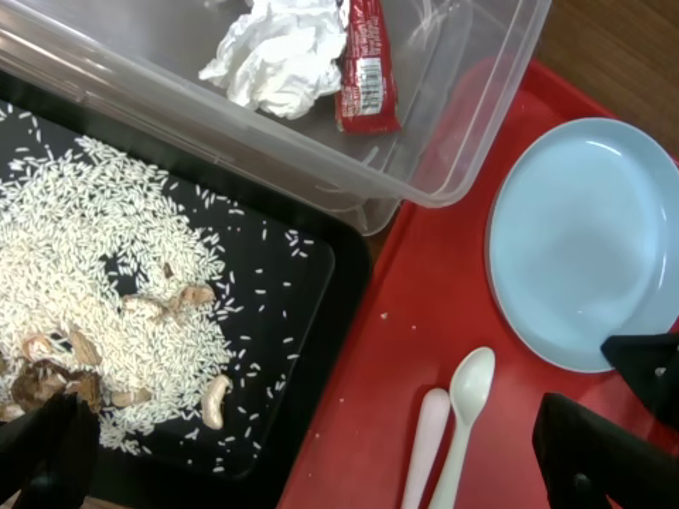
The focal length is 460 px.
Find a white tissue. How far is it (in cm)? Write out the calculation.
Location: (273, 65)
Edges: (212, 59), (335, 59)
Size in the image = 335 - 212 = 123 px
Physical size ≈ 6.9 cm
Distance from the camera = focal length * physical size / size in the image = 460 * 6.9 / 123 = 25.8 cm
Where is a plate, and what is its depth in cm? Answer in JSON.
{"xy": [593, 241], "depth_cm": 35.4}
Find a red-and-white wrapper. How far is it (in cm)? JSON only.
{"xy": [367, 96], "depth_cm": 28.0}
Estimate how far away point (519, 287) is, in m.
0.34
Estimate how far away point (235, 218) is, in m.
0.29
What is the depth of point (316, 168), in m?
0.29
